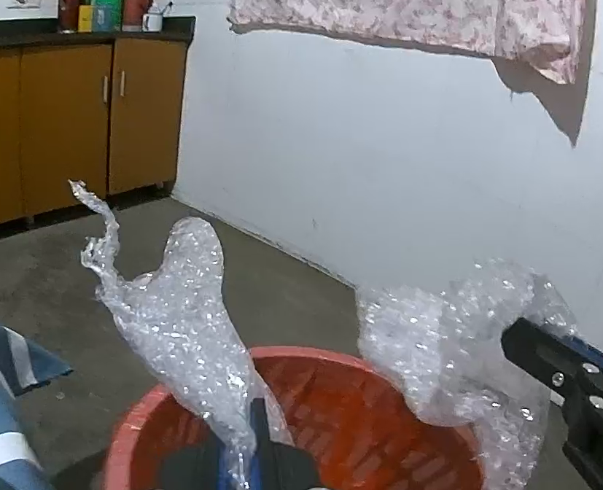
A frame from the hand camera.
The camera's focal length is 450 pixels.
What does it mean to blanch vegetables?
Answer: boil briefly, then cool in ice water
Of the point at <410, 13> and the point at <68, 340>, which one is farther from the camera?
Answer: The more distant is the point at <410, 13>.
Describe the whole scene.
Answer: Two pieces of clear bubble wrap are held up by dark gripper parts around a reddish plastic basket on a grey floor. Behind them are a pale wall with patterned fabric hanging at the top and brown cabinets with a dark countertop. A bit of blue and white striped cloth shows at the left edge.
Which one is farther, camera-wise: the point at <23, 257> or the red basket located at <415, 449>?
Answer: The point at <23, 257> is further.
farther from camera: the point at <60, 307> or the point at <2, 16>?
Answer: I'd go with the point at <2, 16>.
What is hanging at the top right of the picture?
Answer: a floral curtain
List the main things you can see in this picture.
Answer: bubble wrap, basket, cabinets, curtain, mug, gripper parts
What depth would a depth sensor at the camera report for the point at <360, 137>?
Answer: Looks like 141 cm.
